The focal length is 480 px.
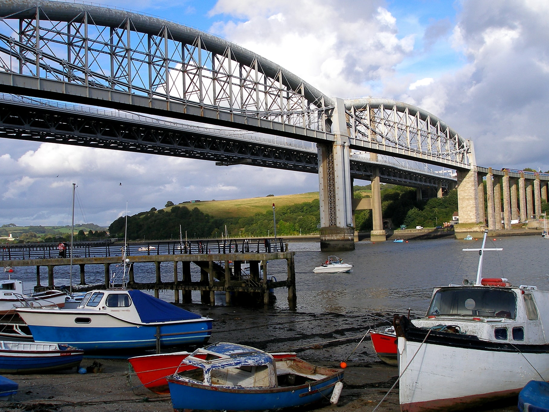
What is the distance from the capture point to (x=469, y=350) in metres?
9.60

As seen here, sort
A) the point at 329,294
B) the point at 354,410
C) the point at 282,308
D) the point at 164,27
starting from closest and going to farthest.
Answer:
1. the point at 354,410
2. the point at 282,308
3. the point at 329,294
4. the point at 164,27

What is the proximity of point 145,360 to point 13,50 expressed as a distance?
50988mm

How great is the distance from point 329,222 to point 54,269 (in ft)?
138

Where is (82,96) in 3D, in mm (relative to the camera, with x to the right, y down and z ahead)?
(-19976, -11381, 49756)

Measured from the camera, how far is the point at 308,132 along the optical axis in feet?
250

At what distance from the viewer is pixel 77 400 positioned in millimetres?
10829

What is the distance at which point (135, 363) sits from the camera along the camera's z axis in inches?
454

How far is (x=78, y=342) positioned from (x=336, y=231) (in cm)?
6277

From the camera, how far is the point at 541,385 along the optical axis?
9.41 metres

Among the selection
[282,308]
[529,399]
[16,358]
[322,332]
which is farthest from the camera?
[282,308]

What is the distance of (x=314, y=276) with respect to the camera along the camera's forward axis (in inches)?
1778

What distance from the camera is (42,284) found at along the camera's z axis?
4752 cm

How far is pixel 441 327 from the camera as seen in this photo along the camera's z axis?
10555 mm

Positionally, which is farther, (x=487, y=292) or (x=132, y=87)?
(x=132, y=87)

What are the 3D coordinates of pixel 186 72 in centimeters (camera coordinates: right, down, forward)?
(-1137, -1728, 6231)

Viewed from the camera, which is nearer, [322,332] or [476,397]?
[476,397]

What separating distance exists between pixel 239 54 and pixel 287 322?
5689cm

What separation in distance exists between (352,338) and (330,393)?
24.7 ft

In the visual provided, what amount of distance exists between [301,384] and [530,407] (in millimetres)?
4440

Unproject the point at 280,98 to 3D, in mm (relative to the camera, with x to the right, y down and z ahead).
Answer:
(927, -17726, 79679)

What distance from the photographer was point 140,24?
5948 centimetres

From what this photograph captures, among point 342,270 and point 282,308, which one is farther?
point 342,270
